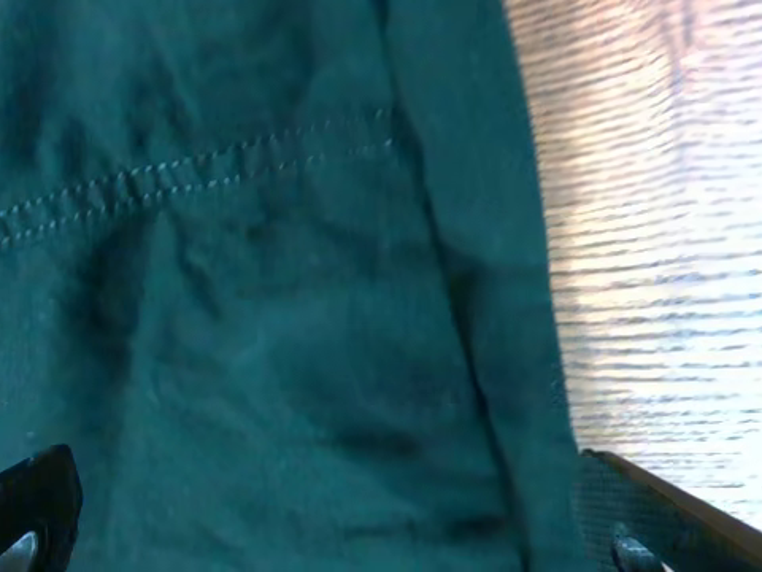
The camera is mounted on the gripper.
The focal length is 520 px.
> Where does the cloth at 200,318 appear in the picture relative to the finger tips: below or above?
Above.
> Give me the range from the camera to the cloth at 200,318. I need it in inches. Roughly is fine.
6 inches.
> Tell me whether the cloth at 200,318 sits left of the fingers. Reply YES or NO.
YES.
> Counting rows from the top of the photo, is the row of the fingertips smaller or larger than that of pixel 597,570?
Smaller.
